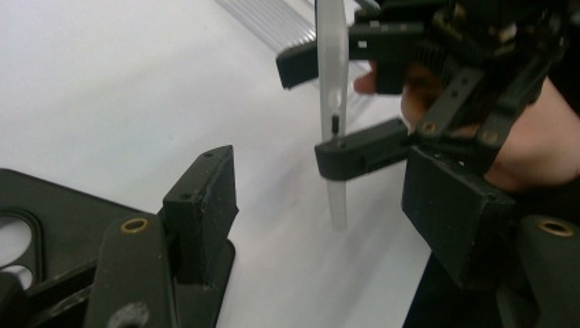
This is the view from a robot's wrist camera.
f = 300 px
1. i need the depth for the spot at (33, 304)
Round it.
2 inches
2. The spot at (520, 99) and the spot at (178, 122): which one is nearer to the camera?
(A) the spot at (520, 99)
(B) the spot at (178, 122)
A
3. How far does the camera sit from the spot at (173, 47)?
(A) 24 inches
(B) 12 inches
B
4. how far away is the spot at (129, 196) from the spot at (197, 141)
(A) 3 inches
(B) 1 inch
(C) 6 inches
(D) 12 inches
A
5. how far between the spot at (173, 47) and the spot at (520, 99)
(A) 25 inches
(B) 11 inches
(C) 17 inches
(D) 37 inches
B
6. farther from camera: the spot at (189, 18) or the spot at (197, 141)?
(A) the spot at (189, 18)
(B) the spot at (197, 141)
A
7. What's the z-distance of the spot at (129, 196) from the camera?
(A) 2 inches
(B) 8 inches
(C) 16 inches
(D) 4 inches
B
